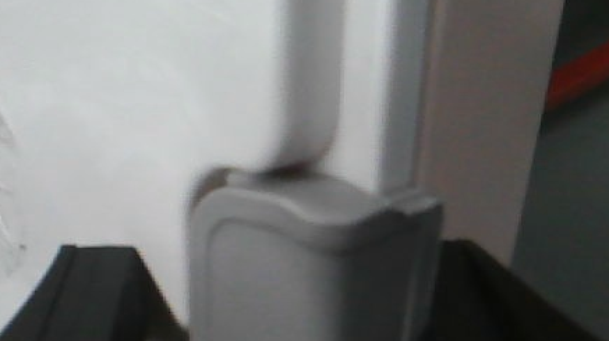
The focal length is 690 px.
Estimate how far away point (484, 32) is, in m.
0.095
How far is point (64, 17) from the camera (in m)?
0.111
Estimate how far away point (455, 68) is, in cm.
9.4
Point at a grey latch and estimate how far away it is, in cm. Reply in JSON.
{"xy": [311, 272], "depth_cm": 8.4}
